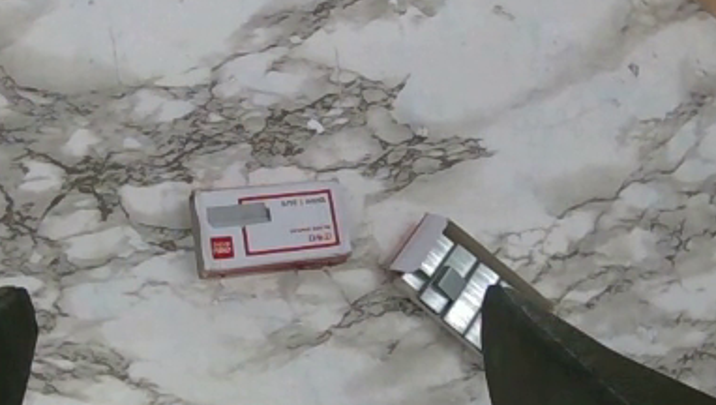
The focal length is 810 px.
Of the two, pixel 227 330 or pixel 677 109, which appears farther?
pixel 677 109

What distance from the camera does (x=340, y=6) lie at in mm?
422

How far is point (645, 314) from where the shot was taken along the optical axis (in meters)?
0.414

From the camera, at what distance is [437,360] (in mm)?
379

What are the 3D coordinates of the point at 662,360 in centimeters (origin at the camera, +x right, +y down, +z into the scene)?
(14.8, 7.8, 40.9)

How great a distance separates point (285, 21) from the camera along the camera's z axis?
41.2 cm

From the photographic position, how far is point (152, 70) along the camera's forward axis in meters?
0.385

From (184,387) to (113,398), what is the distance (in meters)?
0.030

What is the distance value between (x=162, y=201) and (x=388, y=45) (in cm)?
14.3

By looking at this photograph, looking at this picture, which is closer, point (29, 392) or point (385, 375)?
point (29, 392)

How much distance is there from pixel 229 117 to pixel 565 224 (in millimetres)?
176

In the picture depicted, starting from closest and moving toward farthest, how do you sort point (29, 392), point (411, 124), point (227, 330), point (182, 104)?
point (29, 392)
point (227, 330)
point (182, 104)
point (411, 124)

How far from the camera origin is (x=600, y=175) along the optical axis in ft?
1.416

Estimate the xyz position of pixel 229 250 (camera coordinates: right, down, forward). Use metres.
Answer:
(-0.057, 0.021, 0.353)

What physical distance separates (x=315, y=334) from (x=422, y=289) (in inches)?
2.15

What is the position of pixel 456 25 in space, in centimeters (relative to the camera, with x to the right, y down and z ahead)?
(5.1, -9.4, 43.7)

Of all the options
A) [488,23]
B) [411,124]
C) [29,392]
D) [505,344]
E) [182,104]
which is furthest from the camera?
[488,23]

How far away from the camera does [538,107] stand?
434mm

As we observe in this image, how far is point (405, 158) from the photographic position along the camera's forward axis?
0.406 meters

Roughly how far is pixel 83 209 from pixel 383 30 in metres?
0.178

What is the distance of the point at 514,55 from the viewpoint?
1.444 ft

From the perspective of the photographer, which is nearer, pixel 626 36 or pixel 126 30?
pixel 126 30

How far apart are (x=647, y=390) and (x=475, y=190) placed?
316mm
